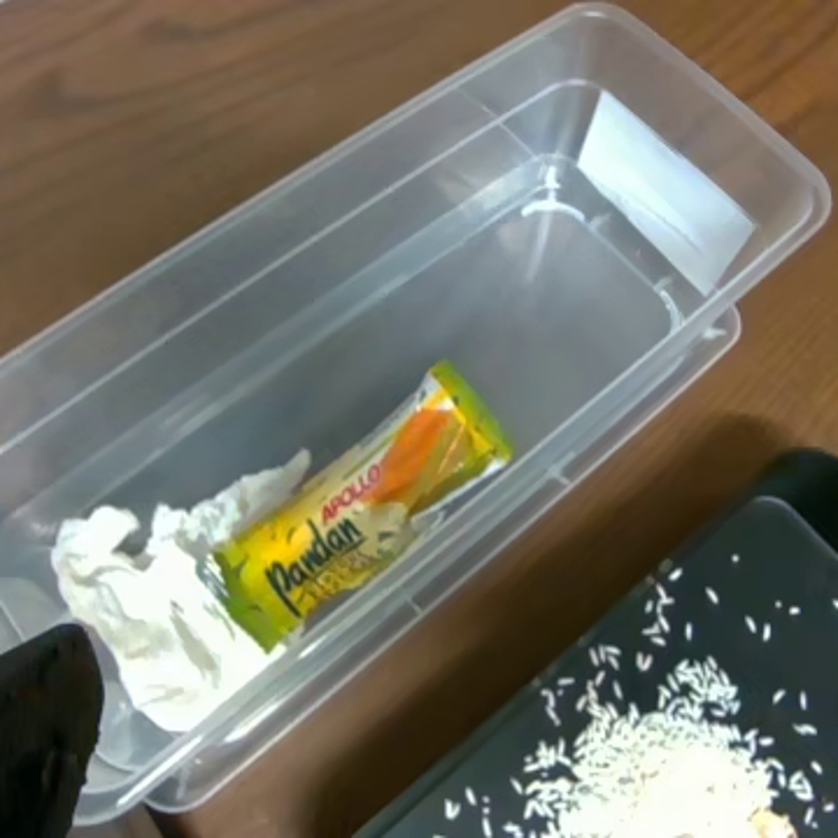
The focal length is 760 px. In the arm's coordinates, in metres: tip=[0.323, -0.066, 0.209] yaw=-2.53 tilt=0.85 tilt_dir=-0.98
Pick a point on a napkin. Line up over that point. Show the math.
Napkin: at (150, 592)
Where the gripper would land: (440, 736)
Gap right in the picture ≈ -0.107 m
Gap up in the picture ≈ 0.046 m
Picture right, in the arm's axes = (cos(yaw), sin(yaw)) = (cos(-2.53), sin(-2.53)) = (-0.819, -0.574)
Picture up, in the arm's axes = (-sin(yaw), cos(yaw)) = (0.574, -0.819)
Move = gap right * picture right + gap up * picture up = -0.107 * (-0.819, -0.574) + 0.046 * (0.574, -0.819) = (0.114, 0.024) m
Target = tip + move = (0.323, -0.066) + (0.114, 0.024) = (0.437, -0.042) m
Distance to move = sqrt(0.114^2 + 0.024^2) = 0.116 m
Lined up already (within 0.02 m)? 0.116 >= 0.02, so no
